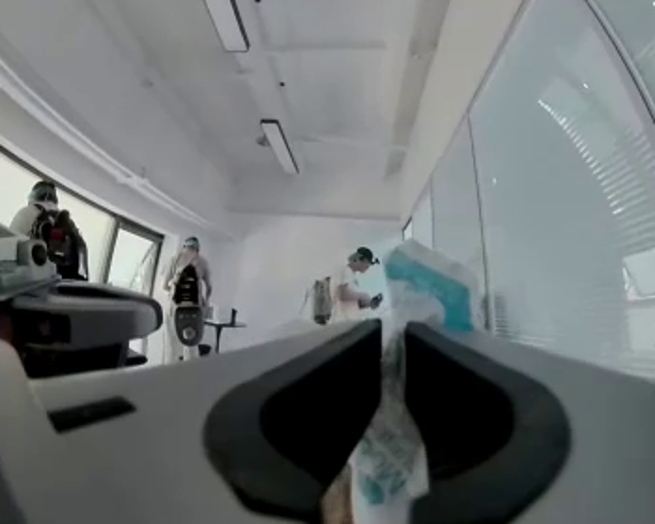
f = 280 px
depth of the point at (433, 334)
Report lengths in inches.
The camera is 4.0 in from the point at (433, 334).
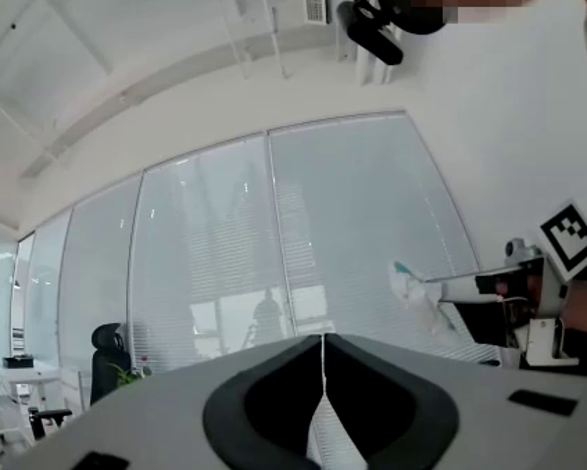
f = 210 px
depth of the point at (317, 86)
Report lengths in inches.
The camera is 63.5 in from the point at (317, 86).
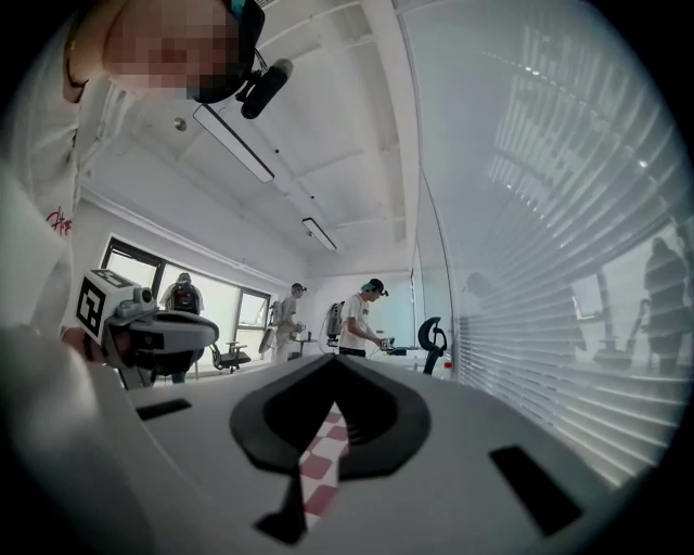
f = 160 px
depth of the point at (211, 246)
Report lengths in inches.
The camera is 80.7 in from the point at (211, 246).
